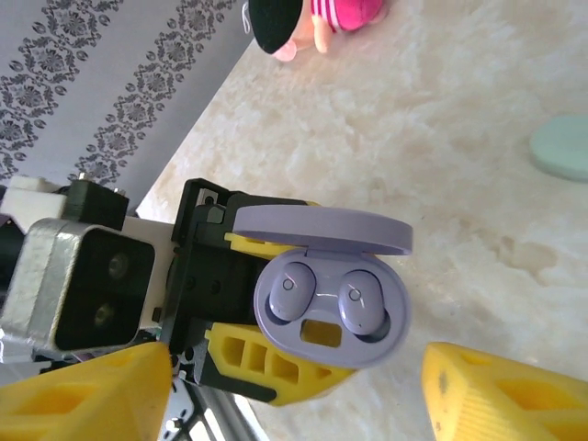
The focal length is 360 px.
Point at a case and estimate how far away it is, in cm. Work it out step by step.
Pixel: (322, 335)
Opposite edges: (257, 285), (405, 289)
Apparent span = √((405 − 257)² + (289 − 285)²) = 148 px
Actual span ≈ 5.5 cm
Distance from the camera = focal length × actual span / apparent span = 360 × 5.5 / 148 = 13.4 cm
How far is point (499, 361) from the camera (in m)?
0.078
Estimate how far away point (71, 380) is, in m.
0.071
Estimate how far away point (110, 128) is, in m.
0.589
